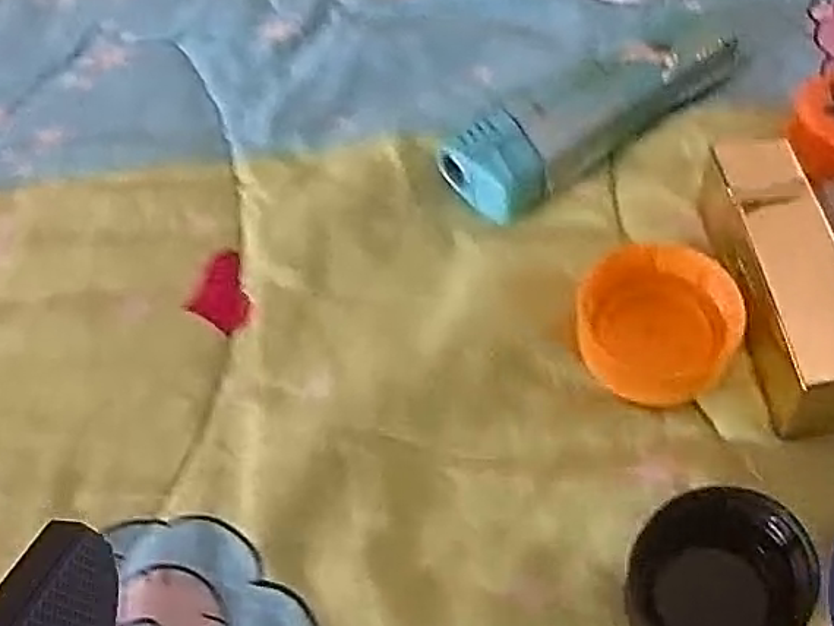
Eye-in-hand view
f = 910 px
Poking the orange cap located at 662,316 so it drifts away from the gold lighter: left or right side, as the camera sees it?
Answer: right
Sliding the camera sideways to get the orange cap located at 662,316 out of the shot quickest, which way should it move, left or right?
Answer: left
